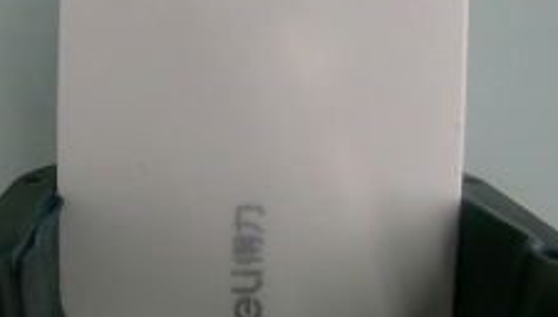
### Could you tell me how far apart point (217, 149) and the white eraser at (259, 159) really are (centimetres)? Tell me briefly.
0.7 centimeters

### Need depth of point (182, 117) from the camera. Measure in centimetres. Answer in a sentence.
I'd say 8.4 centimeters.

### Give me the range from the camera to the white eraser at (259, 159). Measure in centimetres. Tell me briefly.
About 8.5 centimeters.

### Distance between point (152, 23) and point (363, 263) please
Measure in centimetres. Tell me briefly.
Just about 5.0 centimeters.

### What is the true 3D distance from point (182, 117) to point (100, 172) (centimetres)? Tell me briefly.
Roughly 1.6 centimeters in a straight line.

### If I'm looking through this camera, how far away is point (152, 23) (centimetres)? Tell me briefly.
Roughly 8.3 centimeters from the viewpoint.

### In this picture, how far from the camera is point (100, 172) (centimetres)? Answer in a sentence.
It's 8.2 centimeters away.

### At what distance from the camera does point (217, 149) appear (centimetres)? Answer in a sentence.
It's about 8.4 centimeters away.

